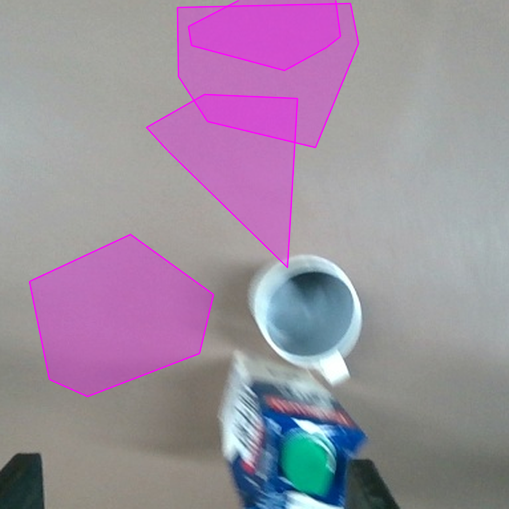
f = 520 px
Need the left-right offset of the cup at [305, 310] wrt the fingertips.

I need to move sideways to line up with the cup at [305, 310], and the move is 8.6 cm to the right.

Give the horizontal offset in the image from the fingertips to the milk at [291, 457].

The lateral shift required before the jaws line up with the milk at [291, 457] is 4.8 cm to the right.

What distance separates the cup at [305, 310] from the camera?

The cup at [305, 310] lies at roughly 50.7 cm from the camera.

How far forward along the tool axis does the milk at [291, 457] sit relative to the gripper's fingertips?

The remaining forward travel before the fingers are even with the milk at [291, 457] is 13.9 cm.

